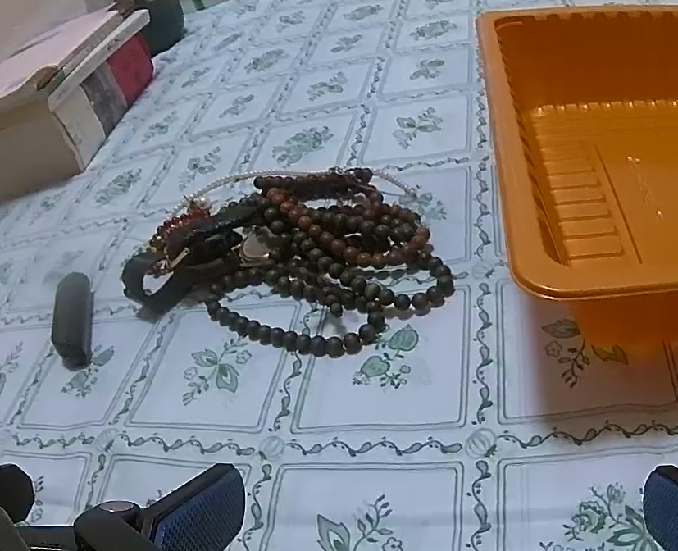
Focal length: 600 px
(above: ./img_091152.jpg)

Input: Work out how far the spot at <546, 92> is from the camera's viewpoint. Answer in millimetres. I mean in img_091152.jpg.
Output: about 381 mm
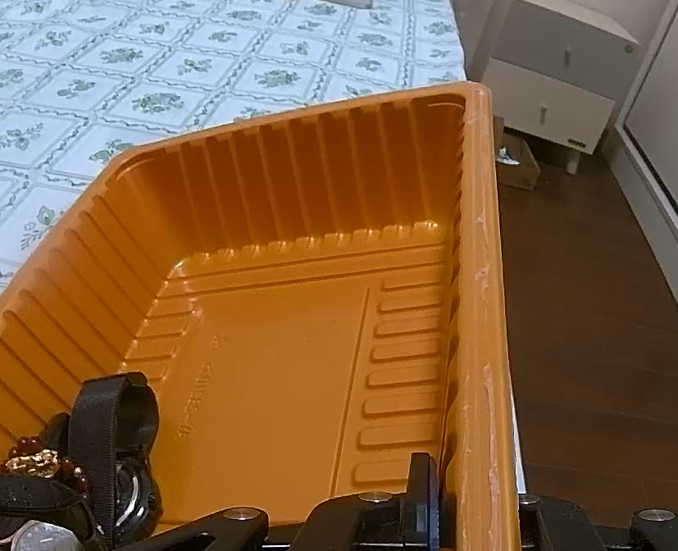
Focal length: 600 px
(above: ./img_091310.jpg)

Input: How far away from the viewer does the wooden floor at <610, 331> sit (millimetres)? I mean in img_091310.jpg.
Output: about 1261 mm
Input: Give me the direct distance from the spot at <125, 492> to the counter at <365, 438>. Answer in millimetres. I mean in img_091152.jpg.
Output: about 112 mm
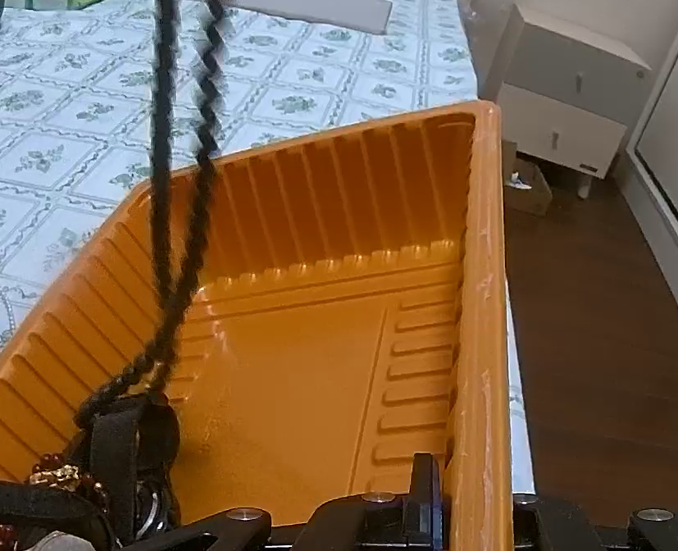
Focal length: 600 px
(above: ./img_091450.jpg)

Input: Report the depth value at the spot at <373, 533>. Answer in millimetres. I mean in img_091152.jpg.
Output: about 207 mm
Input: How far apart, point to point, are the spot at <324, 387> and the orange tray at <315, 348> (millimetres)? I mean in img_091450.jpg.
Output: about 30 mm
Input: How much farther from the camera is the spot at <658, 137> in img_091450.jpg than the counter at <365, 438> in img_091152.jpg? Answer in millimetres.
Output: 1532 mm
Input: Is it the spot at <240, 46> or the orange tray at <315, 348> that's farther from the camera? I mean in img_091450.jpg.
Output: the spot at <240, 46>
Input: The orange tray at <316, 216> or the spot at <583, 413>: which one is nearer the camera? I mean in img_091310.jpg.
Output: the orange tray at <316, 216>
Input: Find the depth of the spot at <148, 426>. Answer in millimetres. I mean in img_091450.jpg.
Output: about 231 mm
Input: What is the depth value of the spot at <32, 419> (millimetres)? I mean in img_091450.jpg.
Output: about 230 mm
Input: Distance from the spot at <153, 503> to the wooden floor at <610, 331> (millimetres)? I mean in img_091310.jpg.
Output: about 1251 mm
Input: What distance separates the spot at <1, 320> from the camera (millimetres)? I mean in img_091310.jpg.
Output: about 231 mm
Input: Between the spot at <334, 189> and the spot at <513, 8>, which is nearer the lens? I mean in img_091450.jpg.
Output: the spot at <334, 189>
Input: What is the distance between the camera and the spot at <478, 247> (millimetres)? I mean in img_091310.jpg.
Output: about 164 mm
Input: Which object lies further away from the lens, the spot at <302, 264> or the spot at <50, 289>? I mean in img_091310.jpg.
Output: the spot at <302, 264>
